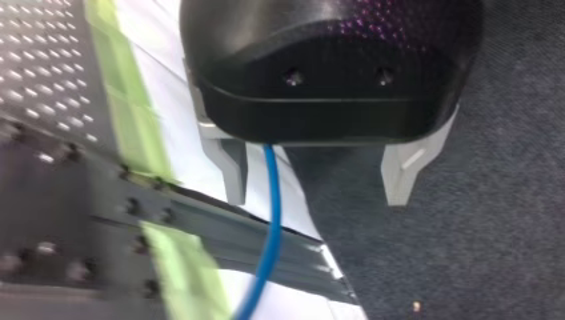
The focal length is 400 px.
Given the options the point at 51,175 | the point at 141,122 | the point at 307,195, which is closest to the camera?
the point at 51,175

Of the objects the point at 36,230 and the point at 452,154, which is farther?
the point at 452,154

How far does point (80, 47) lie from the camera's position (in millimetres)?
340

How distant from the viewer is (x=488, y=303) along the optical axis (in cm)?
46.9

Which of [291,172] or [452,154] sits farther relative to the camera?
[291,172]

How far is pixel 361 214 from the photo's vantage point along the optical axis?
1.817 feet

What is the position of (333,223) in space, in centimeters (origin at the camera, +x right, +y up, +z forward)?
(6.6, -7.1, 56.8)

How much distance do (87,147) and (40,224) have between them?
0.272 feet

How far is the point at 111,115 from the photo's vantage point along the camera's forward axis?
0.31 metres

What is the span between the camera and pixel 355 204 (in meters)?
0.56

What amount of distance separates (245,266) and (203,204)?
0.06m

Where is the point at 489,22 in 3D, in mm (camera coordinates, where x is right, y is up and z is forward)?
(279, 207, 559)

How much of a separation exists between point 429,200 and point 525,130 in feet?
0.45

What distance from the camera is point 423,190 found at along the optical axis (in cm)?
52.3

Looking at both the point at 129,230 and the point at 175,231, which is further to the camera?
the point at 175,231

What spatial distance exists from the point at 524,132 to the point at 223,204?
1.197 feet

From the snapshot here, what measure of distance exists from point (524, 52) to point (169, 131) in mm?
444

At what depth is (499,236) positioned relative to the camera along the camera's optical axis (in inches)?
18.67

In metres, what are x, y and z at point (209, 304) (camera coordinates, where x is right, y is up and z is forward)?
(-0.048, -0.083, 0.254)

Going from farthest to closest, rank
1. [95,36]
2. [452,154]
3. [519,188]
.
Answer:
1. [452,154]
2. [519,188]
3. [95,36]

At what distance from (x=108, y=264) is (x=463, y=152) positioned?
0.44m

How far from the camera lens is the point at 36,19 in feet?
1.03

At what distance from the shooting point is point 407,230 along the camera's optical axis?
520 mm
